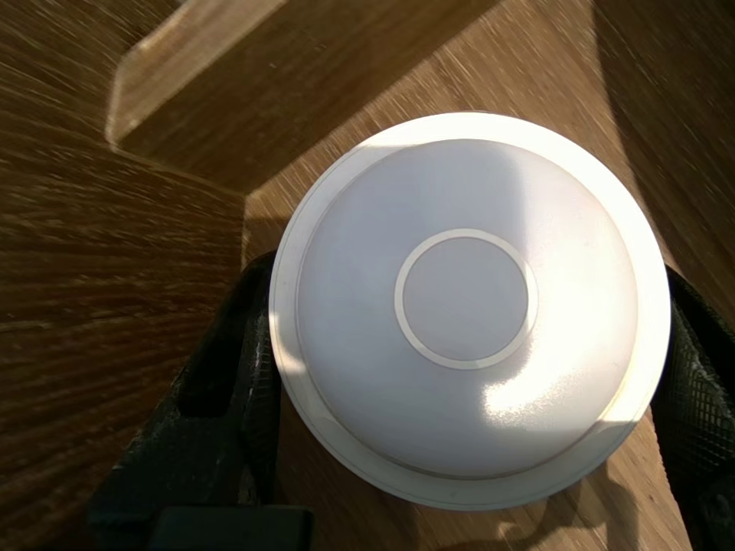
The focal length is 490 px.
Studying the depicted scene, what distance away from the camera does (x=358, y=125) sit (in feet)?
0.459

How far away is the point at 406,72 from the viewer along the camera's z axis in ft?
0.458

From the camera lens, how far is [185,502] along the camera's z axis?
2.49 inches

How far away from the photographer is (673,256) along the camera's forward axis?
0.125 metres

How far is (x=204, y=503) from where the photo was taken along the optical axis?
2.45 inches

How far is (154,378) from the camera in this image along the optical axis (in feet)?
0.394
